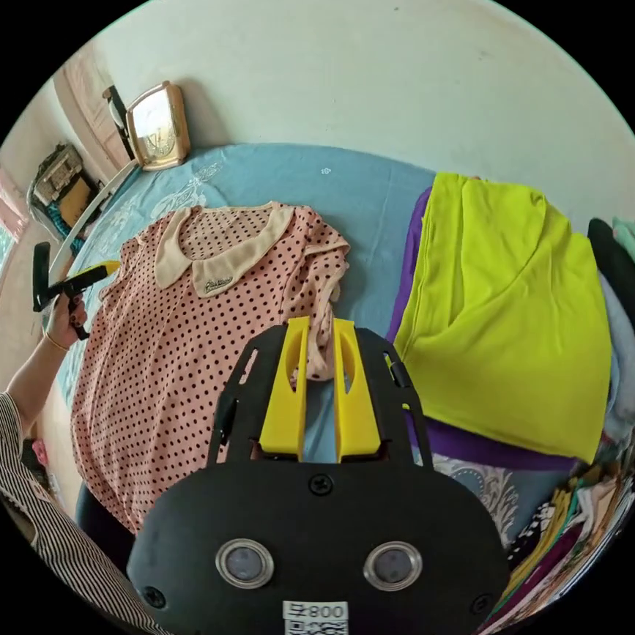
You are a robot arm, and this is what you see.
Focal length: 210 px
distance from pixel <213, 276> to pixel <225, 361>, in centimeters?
17.2 cm.
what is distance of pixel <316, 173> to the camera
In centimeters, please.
47.1 cm.
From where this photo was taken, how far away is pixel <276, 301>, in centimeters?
32.6 cm.
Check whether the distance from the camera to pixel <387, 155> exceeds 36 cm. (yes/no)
Yes.
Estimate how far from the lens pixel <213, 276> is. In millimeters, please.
370 mm.
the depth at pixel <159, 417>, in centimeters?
27.6 cm.
